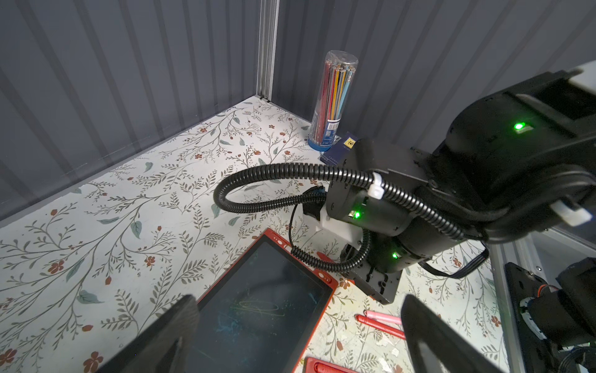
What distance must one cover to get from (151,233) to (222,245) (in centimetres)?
10.7

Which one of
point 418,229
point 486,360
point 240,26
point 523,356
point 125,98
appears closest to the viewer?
point 486,360

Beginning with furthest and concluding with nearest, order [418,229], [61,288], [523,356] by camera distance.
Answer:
[523,356], [61,288], [418,229]

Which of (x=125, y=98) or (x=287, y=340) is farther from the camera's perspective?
(x=125, y=98)

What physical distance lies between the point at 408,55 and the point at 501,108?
437mm

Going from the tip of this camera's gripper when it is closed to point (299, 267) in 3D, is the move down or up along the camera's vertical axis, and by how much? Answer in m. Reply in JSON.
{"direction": "down", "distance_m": 0.070}

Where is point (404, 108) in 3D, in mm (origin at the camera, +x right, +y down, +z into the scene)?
(279, -189, 547)

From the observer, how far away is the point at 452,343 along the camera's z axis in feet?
0.218

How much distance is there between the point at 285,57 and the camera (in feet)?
2.084

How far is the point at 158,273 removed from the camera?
0.288 metres

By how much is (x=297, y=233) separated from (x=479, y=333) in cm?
31.2

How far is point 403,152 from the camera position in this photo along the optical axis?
6.57 inches

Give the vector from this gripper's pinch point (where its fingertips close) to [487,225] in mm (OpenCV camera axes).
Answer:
(118, -27, 35)

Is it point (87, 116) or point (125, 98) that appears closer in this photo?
point (87, 116)

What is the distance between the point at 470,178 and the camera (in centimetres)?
14.3

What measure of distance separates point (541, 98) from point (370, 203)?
0.398 feet

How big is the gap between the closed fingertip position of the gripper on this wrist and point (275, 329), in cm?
21.6

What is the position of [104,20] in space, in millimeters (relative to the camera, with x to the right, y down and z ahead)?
(-291, -233, 313)

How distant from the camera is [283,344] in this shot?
0.260 m

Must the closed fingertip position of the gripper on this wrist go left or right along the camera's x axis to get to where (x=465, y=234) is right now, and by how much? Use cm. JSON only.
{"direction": "right", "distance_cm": 11.1}

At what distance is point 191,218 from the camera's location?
1.157 feet

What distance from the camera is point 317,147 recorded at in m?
0.538

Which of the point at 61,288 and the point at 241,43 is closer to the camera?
the point at 61,288

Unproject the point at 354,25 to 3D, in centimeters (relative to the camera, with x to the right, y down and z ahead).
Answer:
(13.8, -36.5, 50.5)

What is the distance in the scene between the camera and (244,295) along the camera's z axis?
0.289 meters

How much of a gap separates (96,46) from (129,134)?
14.7 centimetres

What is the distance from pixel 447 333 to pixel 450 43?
1.850ft
